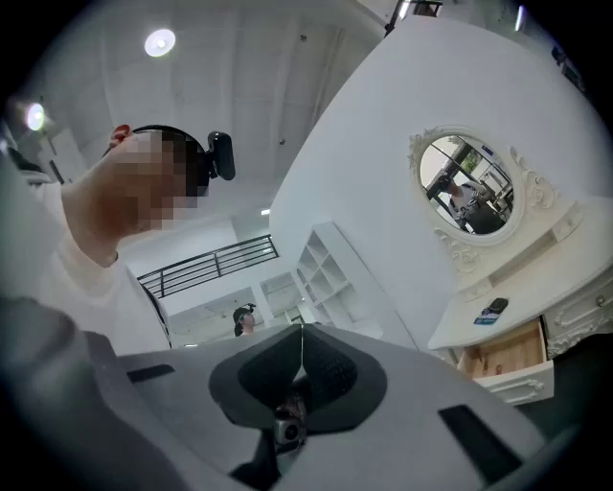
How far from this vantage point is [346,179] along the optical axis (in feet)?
3.937

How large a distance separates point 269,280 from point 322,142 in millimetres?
2833

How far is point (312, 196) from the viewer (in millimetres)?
1723

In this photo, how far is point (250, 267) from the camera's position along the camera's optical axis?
322.1 centimetres

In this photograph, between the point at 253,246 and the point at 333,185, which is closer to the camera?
the point at 333,185

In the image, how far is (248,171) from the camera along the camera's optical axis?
154.37 inches

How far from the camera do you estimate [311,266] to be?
187.6 cm

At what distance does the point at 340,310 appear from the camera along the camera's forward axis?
1.710m

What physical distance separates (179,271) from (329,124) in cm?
393.7

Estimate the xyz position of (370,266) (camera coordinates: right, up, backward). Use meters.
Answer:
(0.615, -0.141, -1.269)

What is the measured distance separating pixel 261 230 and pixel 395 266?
4053 mm

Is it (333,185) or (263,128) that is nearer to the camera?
(333,185)

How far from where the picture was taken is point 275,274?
3.270 m

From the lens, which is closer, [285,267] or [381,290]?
[381,290]

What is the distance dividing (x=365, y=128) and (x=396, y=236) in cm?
83.6

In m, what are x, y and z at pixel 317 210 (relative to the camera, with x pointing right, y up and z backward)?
(0.169, 0.492, -1.729)

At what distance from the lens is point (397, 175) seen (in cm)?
80.2

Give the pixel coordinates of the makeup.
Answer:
[493,310]
